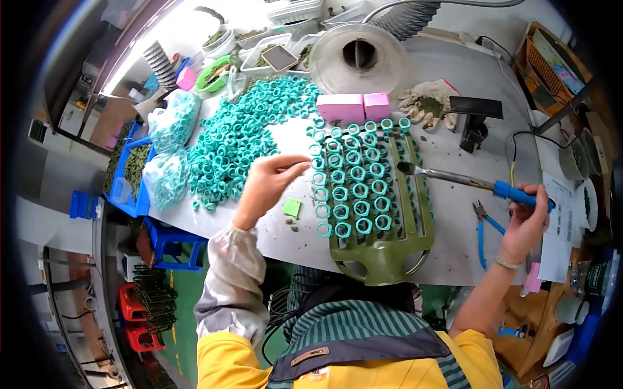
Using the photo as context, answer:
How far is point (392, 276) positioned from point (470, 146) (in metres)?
0.368

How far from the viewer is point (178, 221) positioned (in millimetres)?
554

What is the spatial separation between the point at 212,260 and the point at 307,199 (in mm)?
248

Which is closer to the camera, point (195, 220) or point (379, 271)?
point (379, 271)

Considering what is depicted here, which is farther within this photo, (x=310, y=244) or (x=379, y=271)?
(x=310, y=244)

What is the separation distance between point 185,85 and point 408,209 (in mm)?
1110

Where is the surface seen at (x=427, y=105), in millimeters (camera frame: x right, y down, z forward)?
(271, -251, 414)

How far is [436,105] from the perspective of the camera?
0.414 metres

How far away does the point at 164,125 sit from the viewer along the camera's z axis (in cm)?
50.1

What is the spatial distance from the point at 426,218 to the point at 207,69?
99.4 cm

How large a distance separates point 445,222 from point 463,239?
5.9cm

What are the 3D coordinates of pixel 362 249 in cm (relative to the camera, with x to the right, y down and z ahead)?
(7.6, 8.3, 35.5)

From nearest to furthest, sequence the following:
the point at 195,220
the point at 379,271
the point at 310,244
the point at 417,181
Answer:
1. the point at 379,271
2. the point at 417,181
3. the point at 310,244
4. the point at 195,220

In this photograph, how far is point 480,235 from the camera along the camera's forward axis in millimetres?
336

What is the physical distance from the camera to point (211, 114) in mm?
615

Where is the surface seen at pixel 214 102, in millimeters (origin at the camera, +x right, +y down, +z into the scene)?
(-417, -396, 628)

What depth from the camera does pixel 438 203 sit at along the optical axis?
38.4 centimetres

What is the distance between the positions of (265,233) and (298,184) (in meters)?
0.142

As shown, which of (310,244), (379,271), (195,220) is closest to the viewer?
(379,271)

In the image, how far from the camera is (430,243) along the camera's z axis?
0.330 meters

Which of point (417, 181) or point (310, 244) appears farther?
point (310, 244)

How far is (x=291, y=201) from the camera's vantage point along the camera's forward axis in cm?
46.5

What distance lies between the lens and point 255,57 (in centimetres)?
64.0
